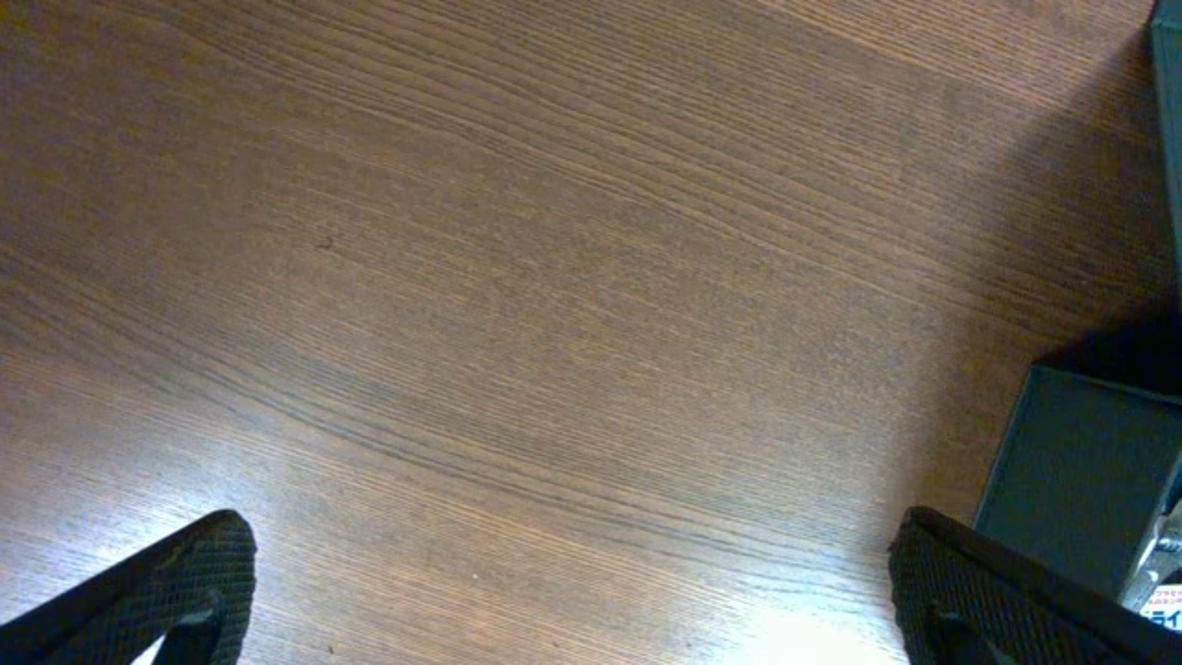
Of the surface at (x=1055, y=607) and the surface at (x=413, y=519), the surface at (x=1055, y=607) is higher.
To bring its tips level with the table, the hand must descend 211 millimeters.
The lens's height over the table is 300 millimeters.
